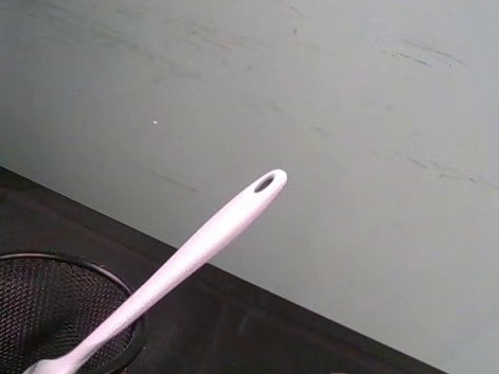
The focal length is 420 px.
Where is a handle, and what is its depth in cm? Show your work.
Position in the image: (250, 202)
Opposite edges: (74, 365), (283, 172)
Size in pixels = sqrt((283 - 74)**2 + (365 - 172)**2) = 284 px
Real size ~ 12.9 cm
Depth = focal length * real size / size in pixels = 420 * 12.9 / 284 = 19.1 cm
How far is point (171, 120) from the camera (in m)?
0.727
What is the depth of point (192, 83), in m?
0.693
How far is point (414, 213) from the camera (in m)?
0.661
